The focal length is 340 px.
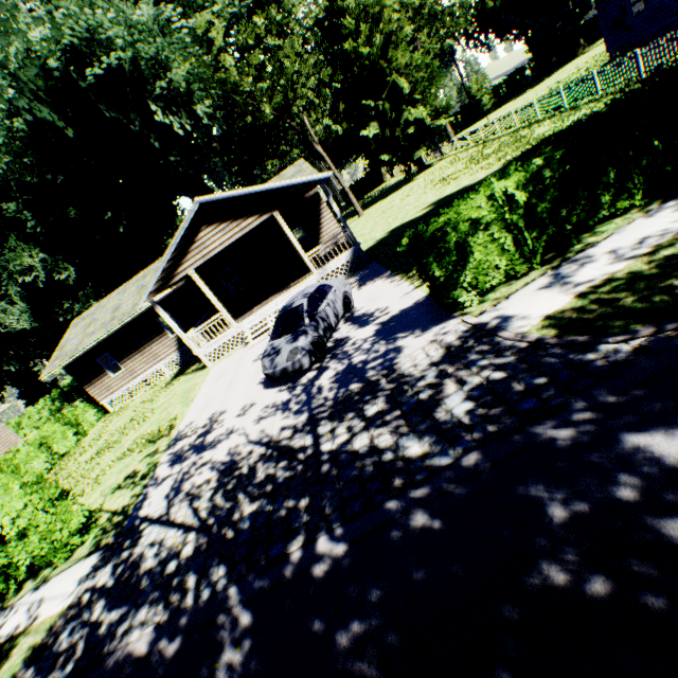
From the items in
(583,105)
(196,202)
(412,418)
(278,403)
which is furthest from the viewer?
(583,105)

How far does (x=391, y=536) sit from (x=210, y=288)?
66.6 feet

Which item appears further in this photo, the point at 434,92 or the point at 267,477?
the point at 434,92

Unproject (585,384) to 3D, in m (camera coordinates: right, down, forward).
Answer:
(3.29, 0.60, 4.53)

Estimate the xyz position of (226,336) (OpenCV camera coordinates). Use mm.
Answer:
(-5907, -139, 17750)

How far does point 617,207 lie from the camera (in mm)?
7211

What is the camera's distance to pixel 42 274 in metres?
30.2

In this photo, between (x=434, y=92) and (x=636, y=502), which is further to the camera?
(x=434, y=92)

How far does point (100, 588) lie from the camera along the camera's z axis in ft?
22.9

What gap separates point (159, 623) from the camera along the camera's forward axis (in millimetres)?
5320

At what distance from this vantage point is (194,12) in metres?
33.1

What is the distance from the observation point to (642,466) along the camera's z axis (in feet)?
11.2

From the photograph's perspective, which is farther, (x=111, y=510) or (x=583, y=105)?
(x=583, y=105)

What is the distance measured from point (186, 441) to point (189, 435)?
316mm

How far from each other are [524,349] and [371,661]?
15.5 ft

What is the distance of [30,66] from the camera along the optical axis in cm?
2433

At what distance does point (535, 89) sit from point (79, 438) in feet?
197

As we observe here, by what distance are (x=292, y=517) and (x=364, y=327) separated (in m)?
6.17

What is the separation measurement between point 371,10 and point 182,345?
33279 mm

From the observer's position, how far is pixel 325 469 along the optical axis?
599 centimetres

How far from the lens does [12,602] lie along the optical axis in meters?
8.59

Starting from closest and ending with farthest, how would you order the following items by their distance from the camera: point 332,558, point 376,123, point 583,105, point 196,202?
point 332,558 → point 196,202 → point 583,105 → point 376,123

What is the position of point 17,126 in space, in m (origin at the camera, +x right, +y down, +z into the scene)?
(-24.75, -16.35, 26.09)
